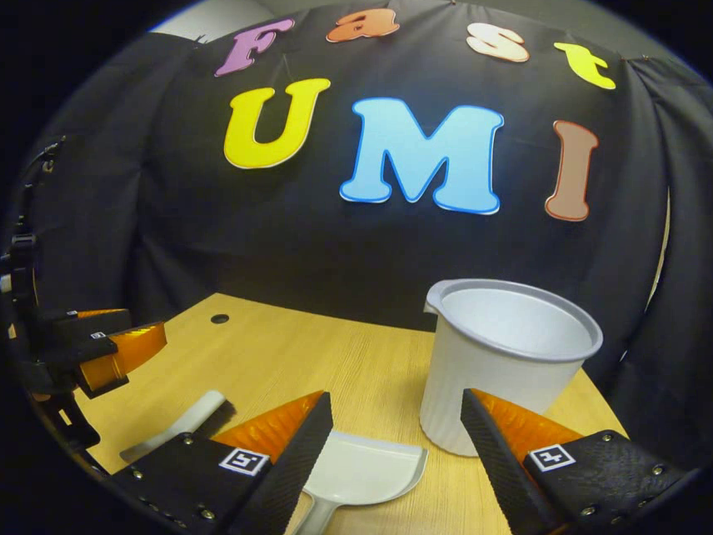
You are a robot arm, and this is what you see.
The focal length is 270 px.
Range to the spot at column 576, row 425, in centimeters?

The spot at column 576, row 425 sits about 26.9 cm away.

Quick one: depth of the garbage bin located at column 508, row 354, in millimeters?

Maybe 195 mm.

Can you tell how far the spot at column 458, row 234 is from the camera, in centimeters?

It's about 57.8 cm away.

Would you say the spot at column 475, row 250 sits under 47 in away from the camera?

Yes.

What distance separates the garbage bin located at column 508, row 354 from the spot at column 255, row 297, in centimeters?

Around 70.7 cm, point to point.

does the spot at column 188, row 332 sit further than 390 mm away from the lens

Yes.

